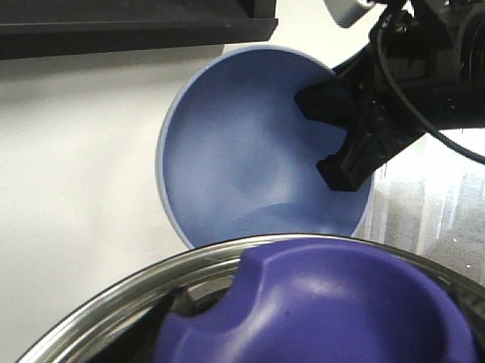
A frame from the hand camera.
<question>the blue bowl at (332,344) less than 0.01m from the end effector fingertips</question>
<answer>no</answer>
